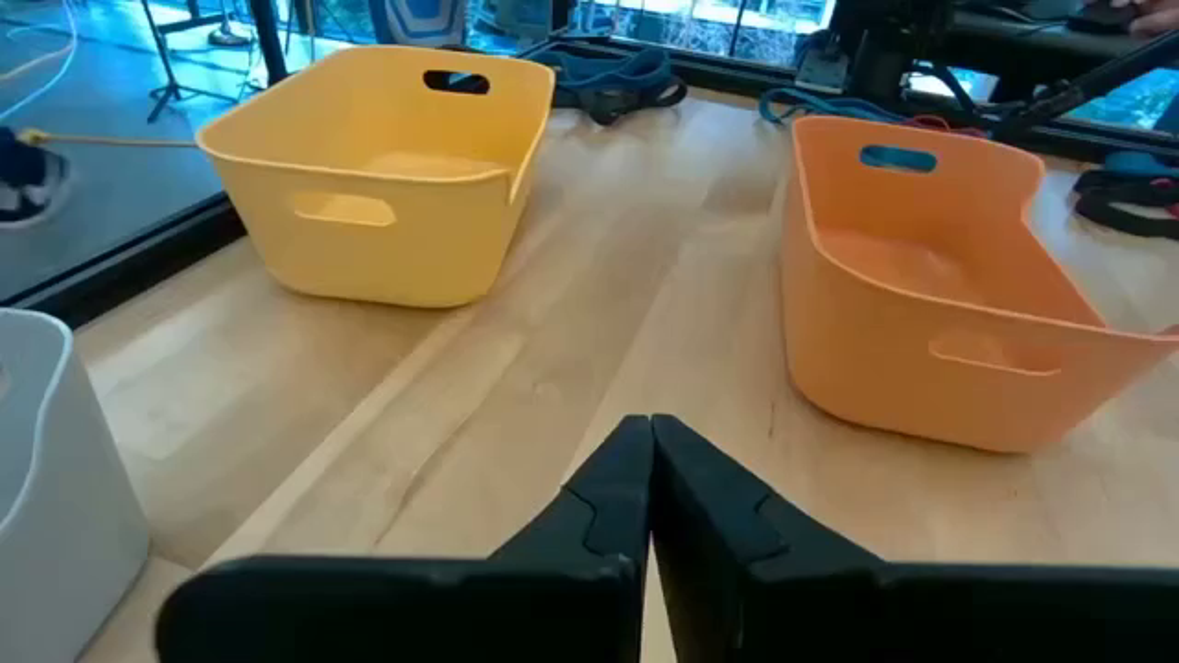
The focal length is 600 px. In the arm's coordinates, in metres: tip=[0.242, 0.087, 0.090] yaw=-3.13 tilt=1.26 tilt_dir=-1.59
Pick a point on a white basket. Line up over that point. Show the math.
White basket: at (76, 540)
Where the gripper would land: below the image
Offset right in the image ~ -0.134 m
Offset up in the image ~ 0.010 m
Image right, in the arm's axes = (cos(yaw), sin(yaw)) = (cos(-3.13), sin(-3.13)) = (-1.000, -0.012)
Image up, in the arm's axes = (-sin(yaw), cos(yaw)) = (0.012, -1.000)
Move = offset right * image right + offset up * image up = -0.134 * (-1.000, -0.012) + 0.010 * (0.012, -1.000) = (0.134, -0.008) m
Goal = tip + move = (0.242, 0.087) + (0.134, -0.008) = (0.376, 0.079) m
Distance to move = sqrt(0.134**2 + (-0.008)**2) = 0.134 m
Lined up already (within 0.02 m)? 0.134 >= 0.02, so no
